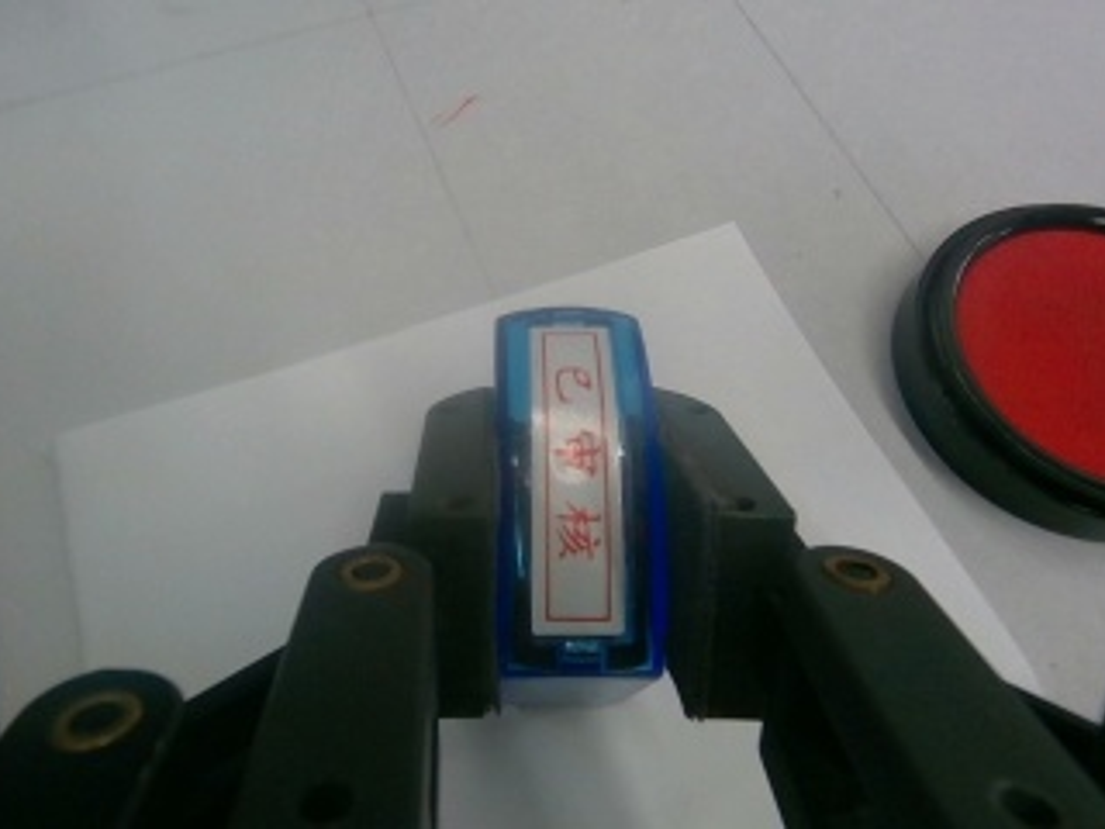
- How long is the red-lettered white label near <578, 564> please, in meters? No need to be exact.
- About 0.04 m, I think.
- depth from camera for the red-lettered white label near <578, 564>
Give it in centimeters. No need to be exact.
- Somewhere near 8 cm.
